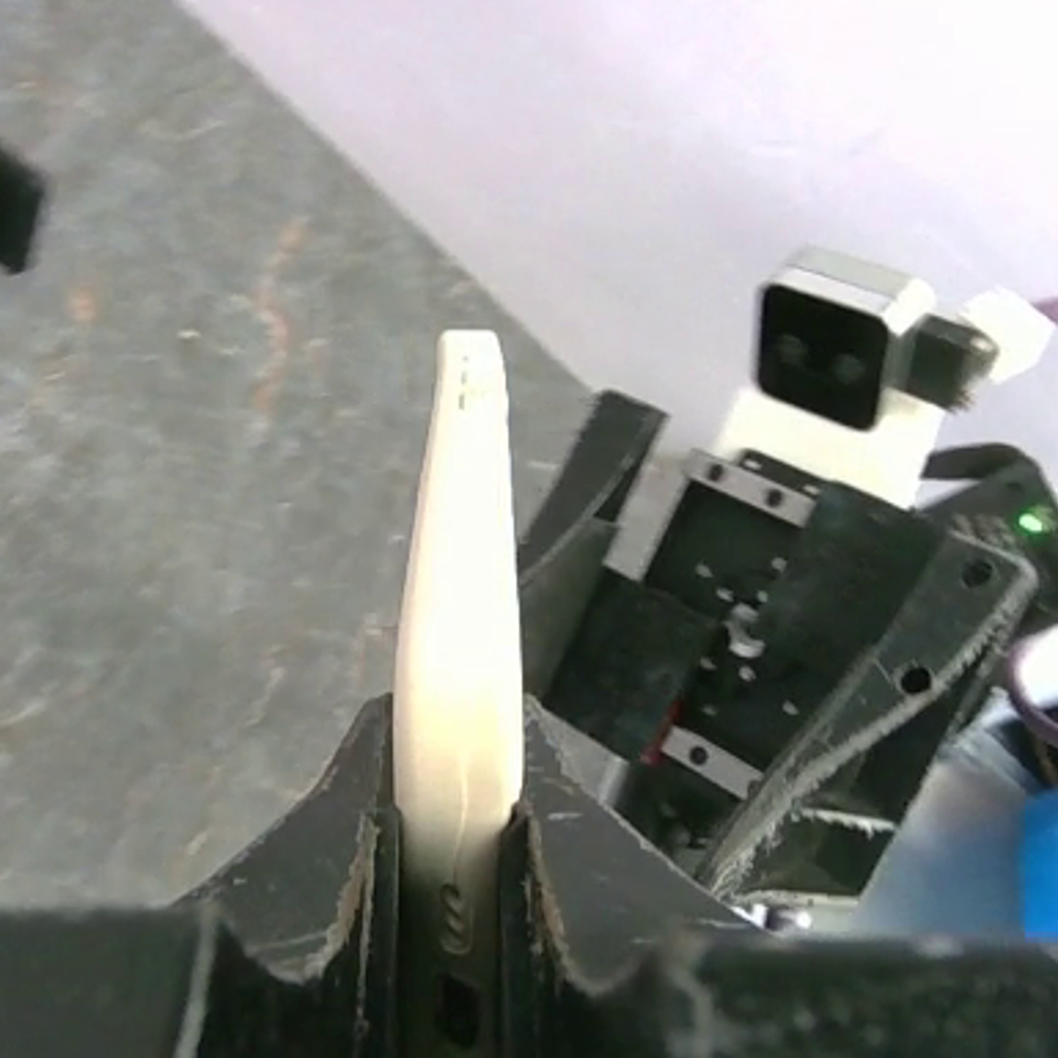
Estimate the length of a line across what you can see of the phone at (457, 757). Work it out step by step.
True span: about 1.3 cm
Edge pixels: (391, 757), (523, 757)
Span in the image = 523 - 391 = 132 px
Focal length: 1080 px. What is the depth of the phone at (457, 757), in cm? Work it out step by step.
Depth = focal length * true span / span in the image = 1080 * 1.3 / 132 = 10.6 cm
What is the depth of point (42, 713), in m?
0.43
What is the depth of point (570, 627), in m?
0.33
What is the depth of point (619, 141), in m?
0.71
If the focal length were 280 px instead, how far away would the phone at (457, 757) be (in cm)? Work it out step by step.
Depth = focal length * true span / span in the image = 280 * 1.3 / 132 = 2.8 cm
